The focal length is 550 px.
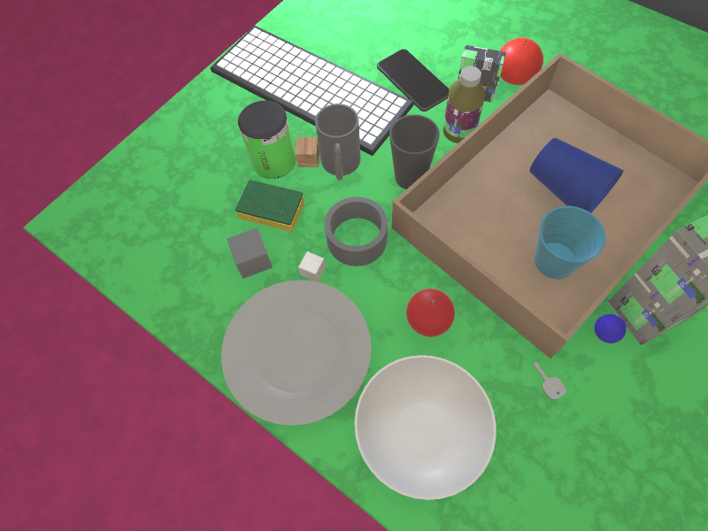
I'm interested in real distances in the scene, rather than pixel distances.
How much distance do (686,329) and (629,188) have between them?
0.235 meters

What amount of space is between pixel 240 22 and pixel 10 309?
1496 mm

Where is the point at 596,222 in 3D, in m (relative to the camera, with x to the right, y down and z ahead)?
(0.332, -0.059, 0.755)

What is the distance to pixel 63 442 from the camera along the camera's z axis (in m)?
1.651

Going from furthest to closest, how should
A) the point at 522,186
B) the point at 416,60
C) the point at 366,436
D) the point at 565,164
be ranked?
the point at 416,60
the point at 522,186
the point at 565,164
the point at 366,436

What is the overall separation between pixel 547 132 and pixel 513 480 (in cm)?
56.0

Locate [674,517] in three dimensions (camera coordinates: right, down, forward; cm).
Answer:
(38.8, 30.4, 66.4)

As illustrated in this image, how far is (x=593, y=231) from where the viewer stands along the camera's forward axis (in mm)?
764

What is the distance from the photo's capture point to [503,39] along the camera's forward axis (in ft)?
3.369

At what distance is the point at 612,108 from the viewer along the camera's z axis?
2.931ft

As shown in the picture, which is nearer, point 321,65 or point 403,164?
point 403,164

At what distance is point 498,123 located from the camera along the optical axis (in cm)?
88.9

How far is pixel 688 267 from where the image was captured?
2.005 ft

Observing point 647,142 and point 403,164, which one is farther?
point 647,142

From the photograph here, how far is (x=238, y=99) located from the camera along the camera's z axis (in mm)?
988

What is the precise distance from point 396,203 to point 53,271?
1.577m

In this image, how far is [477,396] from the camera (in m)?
0.700

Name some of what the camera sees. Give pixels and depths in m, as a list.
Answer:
- keyboard (310, 84): 0.974 m
- phone (413, 80): 0.980 m
- cube (307, 151): 0.887 m
- bowl (425, 427): 0.719 m
